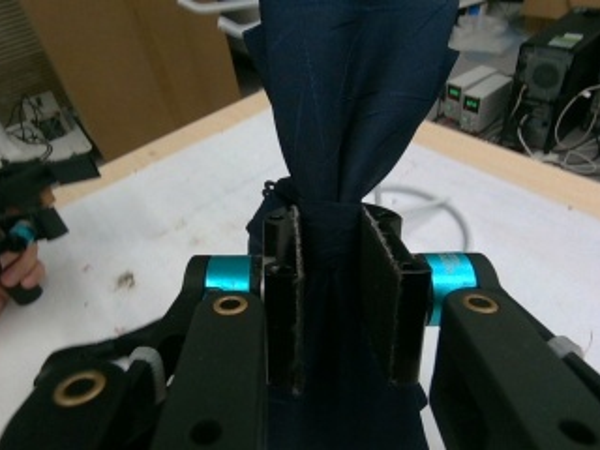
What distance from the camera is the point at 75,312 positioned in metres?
0.348

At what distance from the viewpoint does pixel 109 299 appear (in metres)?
0.355

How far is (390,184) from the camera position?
1.359ft

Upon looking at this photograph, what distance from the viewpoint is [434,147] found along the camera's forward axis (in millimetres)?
494

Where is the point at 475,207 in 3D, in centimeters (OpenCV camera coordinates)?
(16.0, -1.6, 37.7)

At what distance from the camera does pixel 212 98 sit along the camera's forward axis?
1.995 metres

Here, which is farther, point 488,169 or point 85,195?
point 85,195

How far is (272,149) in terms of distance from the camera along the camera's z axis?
19.85 inches

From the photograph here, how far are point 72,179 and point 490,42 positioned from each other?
8.120ft

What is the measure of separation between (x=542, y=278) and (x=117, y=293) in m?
0.350

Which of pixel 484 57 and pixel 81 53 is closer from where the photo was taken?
pixel 81 53

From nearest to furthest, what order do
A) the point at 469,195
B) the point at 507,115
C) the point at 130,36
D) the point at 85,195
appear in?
the point at 469,195
the point at 85,195
the point at 507,115
the point at 130,36

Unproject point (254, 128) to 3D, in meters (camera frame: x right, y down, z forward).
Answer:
(-0.063, -0.131, 0.553)

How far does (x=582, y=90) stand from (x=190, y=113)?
62.88 inches

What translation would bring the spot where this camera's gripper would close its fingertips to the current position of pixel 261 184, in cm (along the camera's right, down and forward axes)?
(-4.8, -5.1, 33.8)

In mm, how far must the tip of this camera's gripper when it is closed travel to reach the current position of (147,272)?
301

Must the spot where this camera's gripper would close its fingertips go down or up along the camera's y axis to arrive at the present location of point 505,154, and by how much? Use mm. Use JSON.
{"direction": "up", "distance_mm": 85}

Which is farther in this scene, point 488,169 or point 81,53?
point 81,53

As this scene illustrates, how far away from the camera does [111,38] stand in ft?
5.267

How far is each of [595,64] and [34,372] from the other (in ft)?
5.648

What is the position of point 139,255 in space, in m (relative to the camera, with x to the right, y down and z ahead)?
(-0.156, 0.030, 0.392)

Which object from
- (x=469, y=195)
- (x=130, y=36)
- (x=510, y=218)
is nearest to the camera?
(x=510, y=218)

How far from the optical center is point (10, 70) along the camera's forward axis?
6.425ft

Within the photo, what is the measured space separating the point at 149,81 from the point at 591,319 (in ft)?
6.111

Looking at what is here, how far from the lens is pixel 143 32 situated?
5.451 feet

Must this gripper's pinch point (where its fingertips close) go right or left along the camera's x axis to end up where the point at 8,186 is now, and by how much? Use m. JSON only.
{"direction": "left", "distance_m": 0.245}

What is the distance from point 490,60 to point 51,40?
200.5 cm
